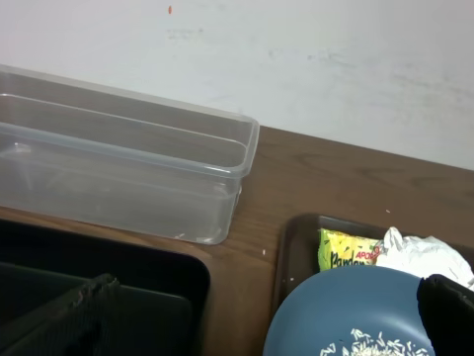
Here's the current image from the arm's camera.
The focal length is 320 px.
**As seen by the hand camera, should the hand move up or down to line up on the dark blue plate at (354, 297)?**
down

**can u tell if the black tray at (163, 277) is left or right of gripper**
left

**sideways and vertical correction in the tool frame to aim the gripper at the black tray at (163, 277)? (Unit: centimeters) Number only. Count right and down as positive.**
-8.8, 11.9

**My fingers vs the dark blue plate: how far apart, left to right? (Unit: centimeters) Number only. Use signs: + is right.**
7.5

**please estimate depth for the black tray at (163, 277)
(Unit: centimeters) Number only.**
26.8

